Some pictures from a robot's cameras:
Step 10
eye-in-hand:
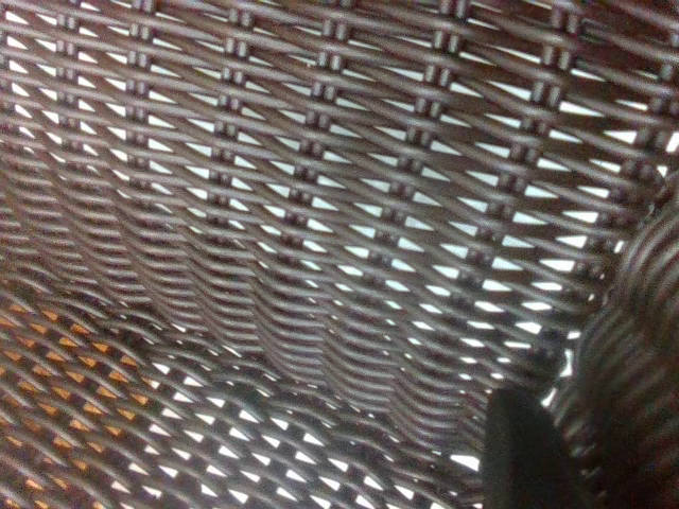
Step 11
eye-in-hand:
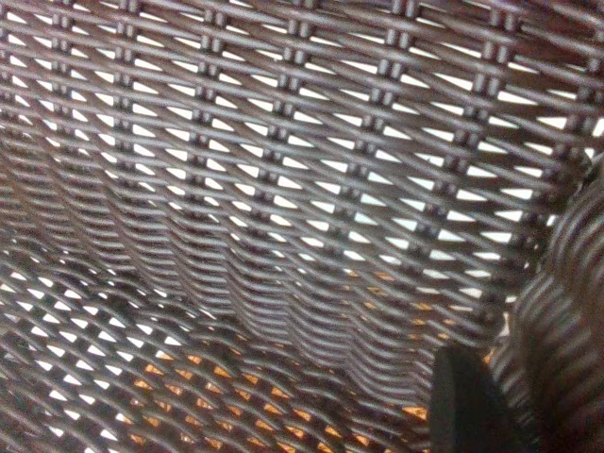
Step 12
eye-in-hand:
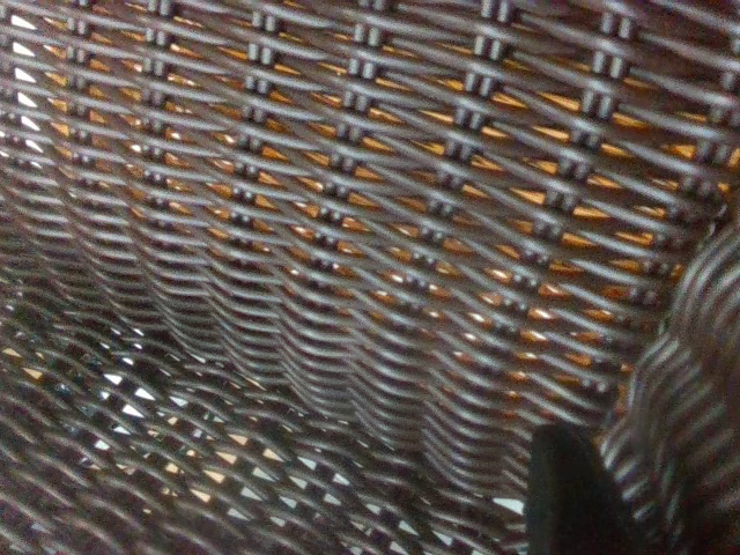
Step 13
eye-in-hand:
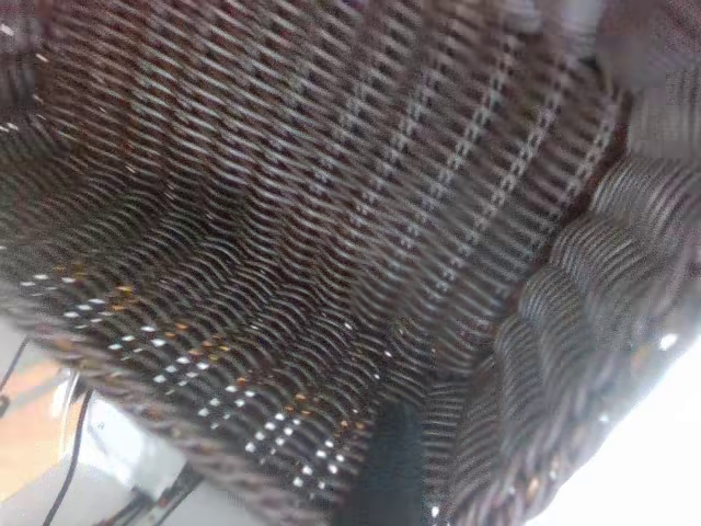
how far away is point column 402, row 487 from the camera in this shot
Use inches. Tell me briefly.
Maybe 3.7 inches.

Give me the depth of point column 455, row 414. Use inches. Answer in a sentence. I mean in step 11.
Its depth is about 3.7 inches.

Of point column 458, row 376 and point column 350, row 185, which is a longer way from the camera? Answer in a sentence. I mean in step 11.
Point column 350, row 185 is the more distant one.

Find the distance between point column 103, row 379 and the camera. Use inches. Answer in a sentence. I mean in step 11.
Its depth is about 8.2 inches.

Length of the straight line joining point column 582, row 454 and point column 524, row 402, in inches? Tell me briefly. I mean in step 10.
About 1.3 inches apart.

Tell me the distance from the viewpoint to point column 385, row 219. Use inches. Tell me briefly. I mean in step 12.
6.8 inches, roughly.

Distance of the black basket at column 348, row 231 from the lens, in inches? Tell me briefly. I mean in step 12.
About 7.0 inches from the camera.

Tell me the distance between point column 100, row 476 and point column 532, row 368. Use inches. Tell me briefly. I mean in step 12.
Approximately 4.9 inches.

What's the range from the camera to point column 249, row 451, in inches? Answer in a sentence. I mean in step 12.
Its depth is about 8.1 inches.

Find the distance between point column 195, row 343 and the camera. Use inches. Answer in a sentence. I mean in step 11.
I'd say 8.3 inches.

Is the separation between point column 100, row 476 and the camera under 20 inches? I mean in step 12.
Yes.

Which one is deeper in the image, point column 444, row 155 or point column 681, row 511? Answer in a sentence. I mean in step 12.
Point column 444, row 155 is more distant.

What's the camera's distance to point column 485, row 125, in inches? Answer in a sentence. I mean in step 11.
Point column 485, row 125 sits about 5.6 inches away.

